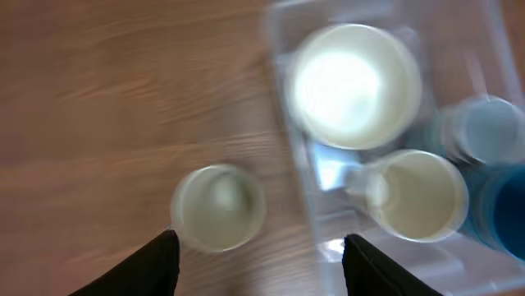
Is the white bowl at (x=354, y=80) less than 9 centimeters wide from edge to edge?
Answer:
no
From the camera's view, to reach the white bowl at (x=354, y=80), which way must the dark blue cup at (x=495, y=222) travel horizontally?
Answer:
left
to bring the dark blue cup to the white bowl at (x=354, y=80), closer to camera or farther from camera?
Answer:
farther
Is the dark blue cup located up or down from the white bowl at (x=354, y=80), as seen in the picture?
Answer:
down
